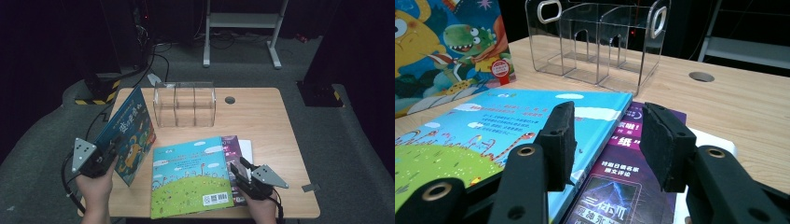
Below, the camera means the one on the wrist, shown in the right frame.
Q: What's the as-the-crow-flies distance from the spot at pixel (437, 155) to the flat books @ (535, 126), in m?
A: about 0.101 m
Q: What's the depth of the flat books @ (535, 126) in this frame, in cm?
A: about 22.0 cm
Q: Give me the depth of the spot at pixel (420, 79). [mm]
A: about 312 mm
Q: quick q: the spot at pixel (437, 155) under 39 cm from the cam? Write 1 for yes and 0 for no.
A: 1
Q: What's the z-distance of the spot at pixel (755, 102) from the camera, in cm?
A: about 34.3 cm
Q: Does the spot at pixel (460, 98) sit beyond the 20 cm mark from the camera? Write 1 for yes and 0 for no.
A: 1
